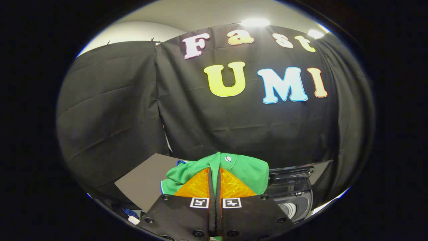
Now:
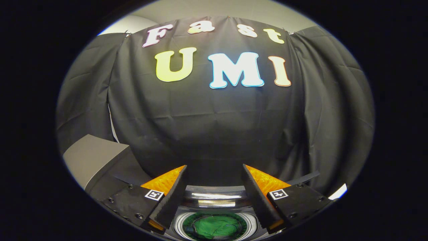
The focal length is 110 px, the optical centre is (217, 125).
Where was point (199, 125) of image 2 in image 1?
[256, 135]
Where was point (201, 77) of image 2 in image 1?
[253, 93]
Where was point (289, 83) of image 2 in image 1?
[325, 94]
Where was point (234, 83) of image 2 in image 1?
[284, 99]
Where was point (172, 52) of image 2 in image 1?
[221, 66]
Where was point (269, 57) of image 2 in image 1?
[308, 69]
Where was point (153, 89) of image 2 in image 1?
[209, 104]
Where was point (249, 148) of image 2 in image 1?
[294, 153]
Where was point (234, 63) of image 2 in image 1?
[282, 78]
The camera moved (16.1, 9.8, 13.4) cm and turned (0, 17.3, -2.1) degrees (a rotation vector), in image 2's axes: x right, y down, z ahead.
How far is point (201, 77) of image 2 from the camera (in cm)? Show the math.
Same point in image 1: (253, 93)
Lens distortion: too large to triangulate
Depth ≈ 65.8 cm
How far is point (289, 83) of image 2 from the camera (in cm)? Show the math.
Same point in image 1: (325, 94)
Lens distortion: too large to triangulate
Depth ≈ 63.6 cm
